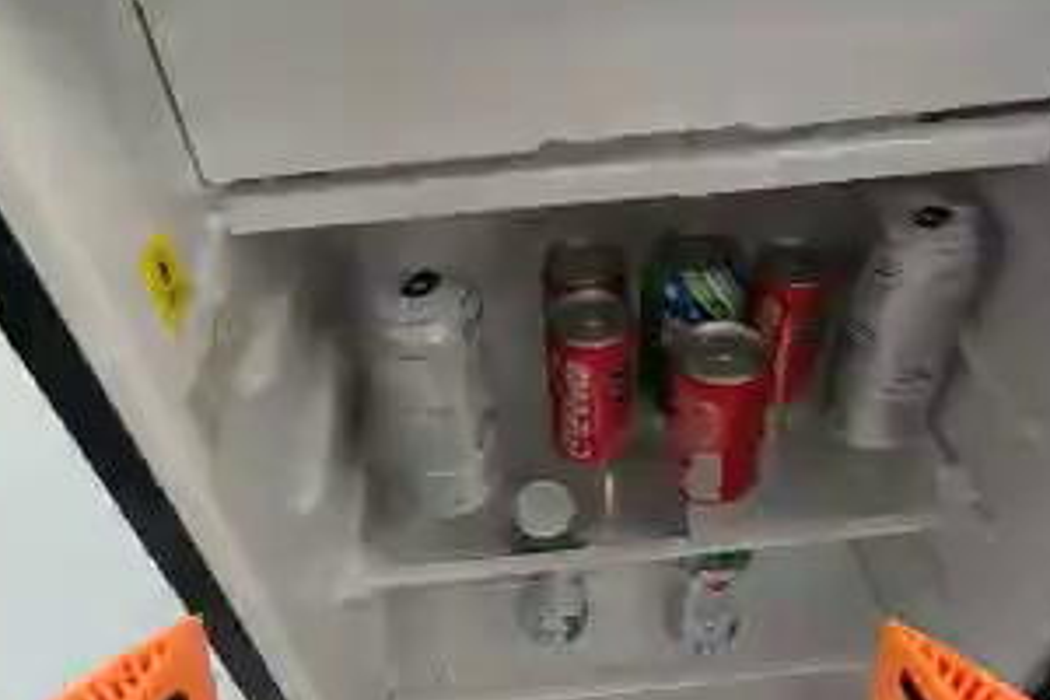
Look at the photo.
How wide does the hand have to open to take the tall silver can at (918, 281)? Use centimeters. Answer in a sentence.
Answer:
A gripper closing on the tall silver can at (918, 281) needs an opening of about 6.3 centimeters.
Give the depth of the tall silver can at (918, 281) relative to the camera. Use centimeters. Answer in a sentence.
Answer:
The distance from the camera to the tall silver can at (918, 281) is 45.3 centimeters.
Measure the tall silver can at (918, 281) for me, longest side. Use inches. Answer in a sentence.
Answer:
Taking its longest dimension, the tall silver can at (918, 281) measures about 6.3 inches.
